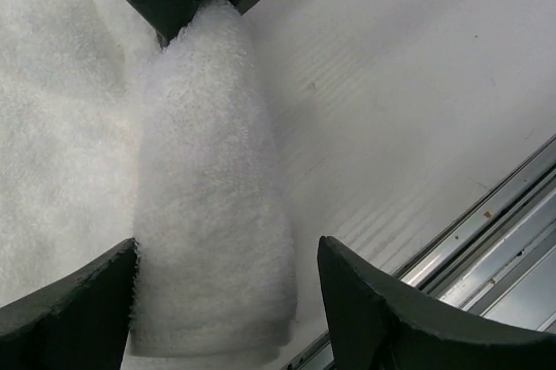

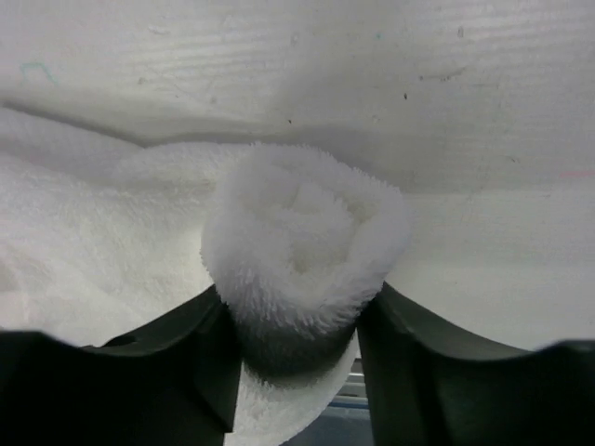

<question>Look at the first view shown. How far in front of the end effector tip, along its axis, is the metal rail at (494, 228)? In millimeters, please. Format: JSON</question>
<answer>{"estimate_mm": 28}</answer>
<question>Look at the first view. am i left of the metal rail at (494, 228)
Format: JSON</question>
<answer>{"estimate": true}</answer>
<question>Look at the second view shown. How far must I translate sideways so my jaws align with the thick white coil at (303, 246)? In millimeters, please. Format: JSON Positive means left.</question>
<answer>{"left_mm": -1}</answer>
